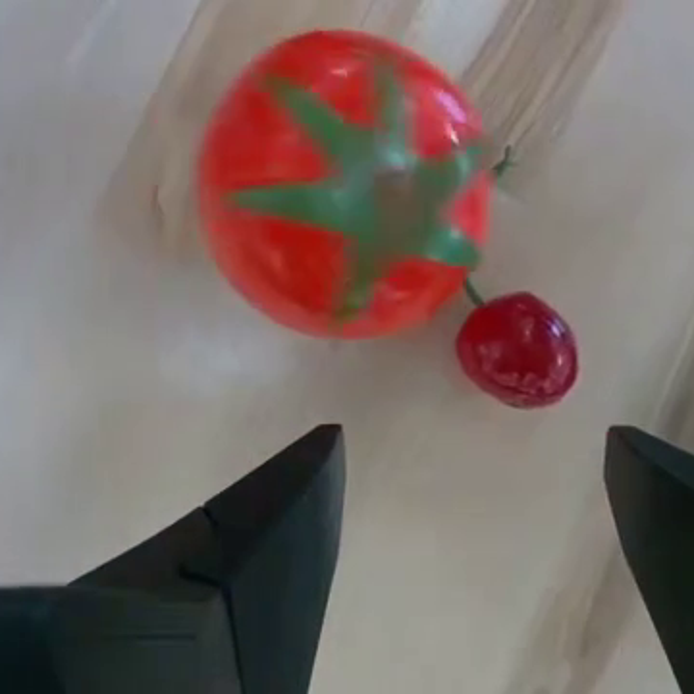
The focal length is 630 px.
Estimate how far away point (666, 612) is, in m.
0.088
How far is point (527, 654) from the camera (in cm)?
15.6
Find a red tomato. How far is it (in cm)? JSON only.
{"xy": [344, 184], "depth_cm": 10.1}
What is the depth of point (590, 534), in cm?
15.8
